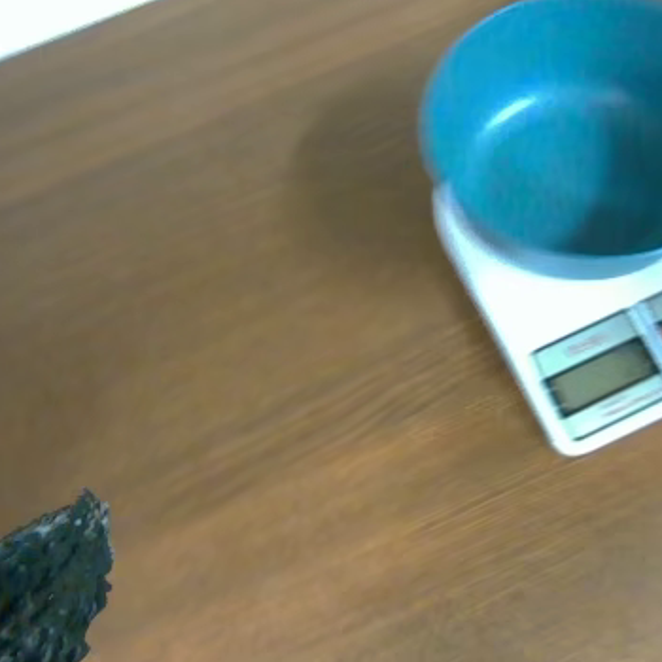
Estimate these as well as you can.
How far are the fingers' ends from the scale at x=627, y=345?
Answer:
28.4cm
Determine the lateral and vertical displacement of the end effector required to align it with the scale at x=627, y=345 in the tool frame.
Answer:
12.7cm right; 9.0cm down
